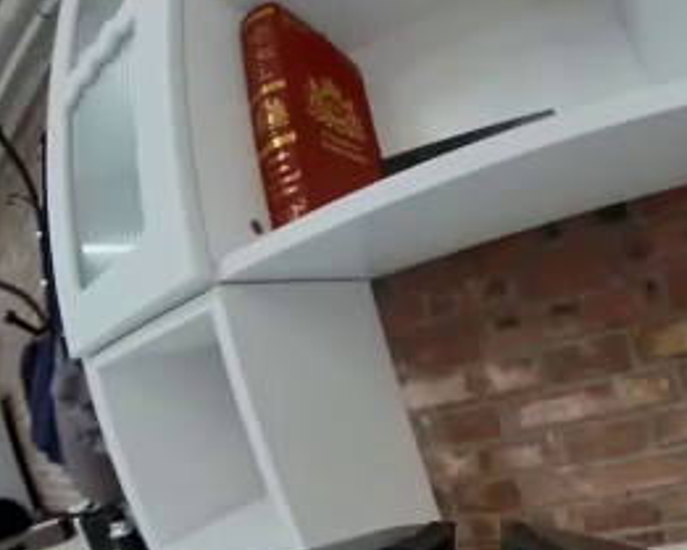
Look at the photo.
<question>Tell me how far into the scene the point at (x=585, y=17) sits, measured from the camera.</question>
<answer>About 14.5 inches.</answer>
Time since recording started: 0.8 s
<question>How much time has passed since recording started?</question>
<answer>0.8 s have passed since recording started.</answer>
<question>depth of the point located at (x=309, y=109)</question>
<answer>About 16.1 inches.</answer>
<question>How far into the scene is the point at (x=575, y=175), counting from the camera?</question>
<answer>About 9.3 inches.</answer>
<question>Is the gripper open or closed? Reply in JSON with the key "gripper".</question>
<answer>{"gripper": "open"}</answer>
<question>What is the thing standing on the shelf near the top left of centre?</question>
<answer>A red book with gold decoration</answer>
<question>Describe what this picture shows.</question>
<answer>A tilted view of white shelving and a glass-fronted cabinet against a brick wall, with a red and gold volume on the upper shelf and dark clothing hanging at the left.</answer>
